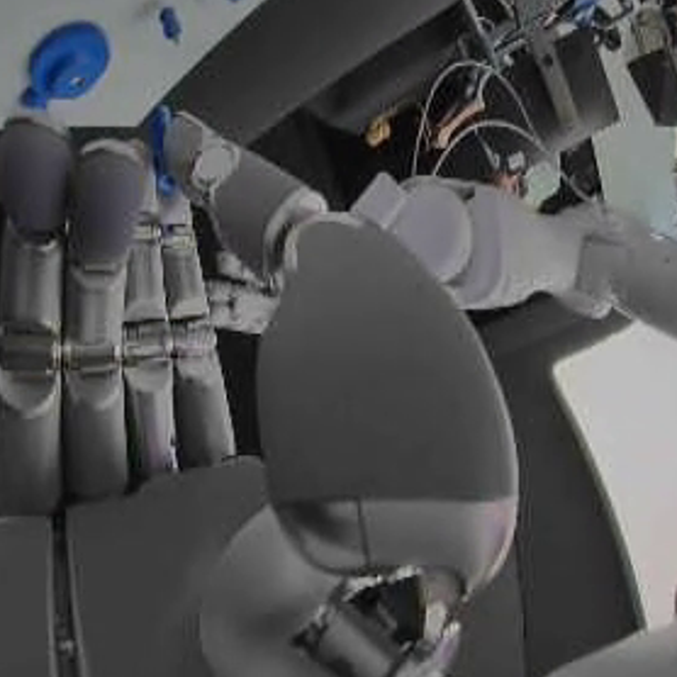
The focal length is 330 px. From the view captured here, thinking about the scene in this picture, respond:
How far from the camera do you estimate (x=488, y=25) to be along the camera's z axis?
4.136 ft

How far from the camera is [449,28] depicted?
112.9 cm

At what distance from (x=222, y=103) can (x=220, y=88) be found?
50 millimetres

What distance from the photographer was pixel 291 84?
1.641ft

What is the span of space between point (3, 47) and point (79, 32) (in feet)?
0.171

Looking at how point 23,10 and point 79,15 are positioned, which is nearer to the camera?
point 23,10

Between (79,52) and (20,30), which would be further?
(79,52)

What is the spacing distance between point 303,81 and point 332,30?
15.1cm

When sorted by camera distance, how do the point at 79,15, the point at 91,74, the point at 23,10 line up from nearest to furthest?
the point at 23,10 → the point at 79,15 → the point at 91,74

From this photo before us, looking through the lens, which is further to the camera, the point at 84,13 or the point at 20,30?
the point at 84,13

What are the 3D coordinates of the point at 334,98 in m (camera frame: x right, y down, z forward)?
(0.026, -0.828, 1.287)

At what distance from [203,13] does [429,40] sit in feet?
4.324

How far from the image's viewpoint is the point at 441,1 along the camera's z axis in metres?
0.467

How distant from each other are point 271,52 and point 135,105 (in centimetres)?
19.5

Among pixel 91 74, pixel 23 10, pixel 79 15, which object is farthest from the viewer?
pixel 91 74

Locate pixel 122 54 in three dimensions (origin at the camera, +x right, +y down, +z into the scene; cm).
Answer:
(-16.2, -18.3, 17.8)

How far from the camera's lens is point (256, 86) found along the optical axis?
0.427 m

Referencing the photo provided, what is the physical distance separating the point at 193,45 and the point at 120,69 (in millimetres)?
76

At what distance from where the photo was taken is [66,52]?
0.402 feet

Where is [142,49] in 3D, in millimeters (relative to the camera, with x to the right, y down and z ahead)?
(-151, -193, 190)

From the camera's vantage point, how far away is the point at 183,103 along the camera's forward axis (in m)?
0.335

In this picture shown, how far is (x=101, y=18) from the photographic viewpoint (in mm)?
131

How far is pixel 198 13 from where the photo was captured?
195mm
